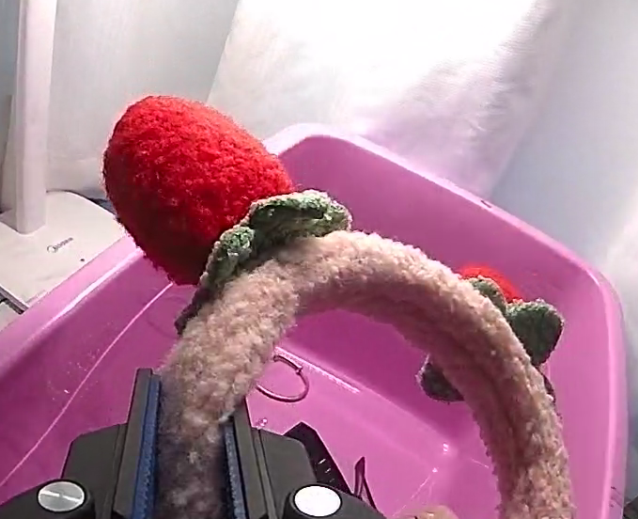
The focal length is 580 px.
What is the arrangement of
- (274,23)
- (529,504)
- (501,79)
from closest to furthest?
(529,504) < (501,79) < (274,23)

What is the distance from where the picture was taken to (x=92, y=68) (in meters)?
0.42

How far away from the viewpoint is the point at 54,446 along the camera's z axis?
0.24 m

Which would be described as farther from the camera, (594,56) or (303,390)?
(303,390)

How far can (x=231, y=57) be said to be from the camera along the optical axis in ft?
1.42

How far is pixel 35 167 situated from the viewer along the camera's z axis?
43.1cm

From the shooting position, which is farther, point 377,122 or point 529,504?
point 377,122

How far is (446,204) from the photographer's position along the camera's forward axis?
381mm

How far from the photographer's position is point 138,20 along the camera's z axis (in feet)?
1.43

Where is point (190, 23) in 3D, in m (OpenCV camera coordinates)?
(-0.110, -0.214, 0.482)

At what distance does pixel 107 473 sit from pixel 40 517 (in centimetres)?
1.8

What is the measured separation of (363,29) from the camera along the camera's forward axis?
0.38 meters

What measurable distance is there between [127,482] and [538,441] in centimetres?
10.3

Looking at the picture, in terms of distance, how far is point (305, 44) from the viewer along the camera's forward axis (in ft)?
1.38

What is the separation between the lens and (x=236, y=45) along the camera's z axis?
16.79 inches

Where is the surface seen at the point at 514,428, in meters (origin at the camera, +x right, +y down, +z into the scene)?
(0.052, 0.042, 0.138)

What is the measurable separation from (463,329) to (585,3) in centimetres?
30.8

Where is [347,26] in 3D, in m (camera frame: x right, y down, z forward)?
(0.025, -0.164, 0.389)

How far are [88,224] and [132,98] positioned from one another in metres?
0.12

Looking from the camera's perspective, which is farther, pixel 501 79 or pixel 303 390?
pixel 303 390

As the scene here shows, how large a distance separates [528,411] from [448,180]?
0.27 metres

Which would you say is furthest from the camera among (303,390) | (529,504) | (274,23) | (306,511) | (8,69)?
(303,390)

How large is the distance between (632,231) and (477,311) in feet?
0.98
